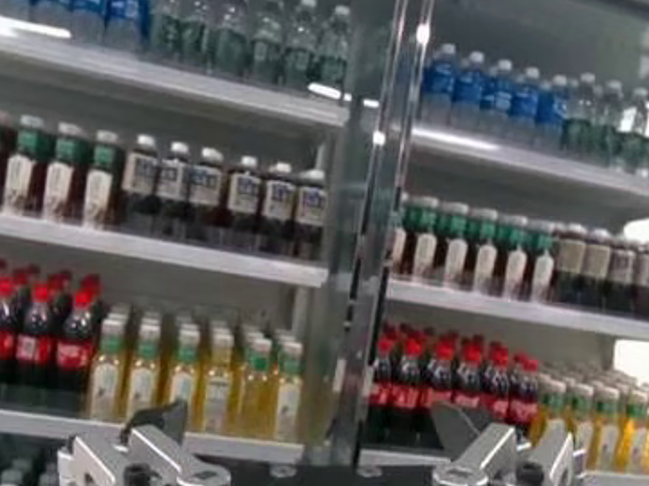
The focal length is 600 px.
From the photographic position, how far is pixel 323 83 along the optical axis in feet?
4.280

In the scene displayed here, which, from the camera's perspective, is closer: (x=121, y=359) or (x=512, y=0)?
(x=121, y=359)

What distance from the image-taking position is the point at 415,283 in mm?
1257

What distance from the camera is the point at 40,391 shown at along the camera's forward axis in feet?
3.500

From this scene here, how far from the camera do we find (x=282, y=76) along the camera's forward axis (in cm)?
128.3

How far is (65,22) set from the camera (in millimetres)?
1159

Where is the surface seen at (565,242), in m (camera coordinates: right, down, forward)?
(0.549, 0.000, 1.414)

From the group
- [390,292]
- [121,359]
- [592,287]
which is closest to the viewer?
[121,359]

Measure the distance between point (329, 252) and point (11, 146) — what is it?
25.70 inches

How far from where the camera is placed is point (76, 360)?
107.6 centimetres

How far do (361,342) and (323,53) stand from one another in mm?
630

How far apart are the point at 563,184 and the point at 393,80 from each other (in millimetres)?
608

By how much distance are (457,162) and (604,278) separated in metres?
0.439

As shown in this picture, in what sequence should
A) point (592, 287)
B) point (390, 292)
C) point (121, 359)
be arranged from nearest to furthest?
point (121, 359) < point (390, 292) < point (592, 287)

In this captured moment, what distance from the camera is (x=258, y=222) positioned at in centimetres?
123.3

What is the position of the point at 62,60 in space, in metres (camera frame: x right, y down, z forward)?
(-0.505, -0.351, 1.118)

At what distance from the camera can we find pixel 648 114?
60.18 inches

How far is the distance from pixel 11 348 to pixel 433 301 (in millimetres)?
843

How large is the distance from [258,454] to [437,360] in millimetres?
433

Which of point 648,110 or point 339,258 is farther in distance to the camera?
point 648,110

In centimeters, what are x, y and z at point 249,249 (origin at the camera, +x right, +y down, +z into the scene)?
(-15.4, 1.4, 120.1)

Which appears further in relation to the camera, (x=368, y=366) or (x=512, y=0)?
(x=512, y=0)

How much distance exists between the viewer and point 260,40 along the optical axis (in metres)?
1.251
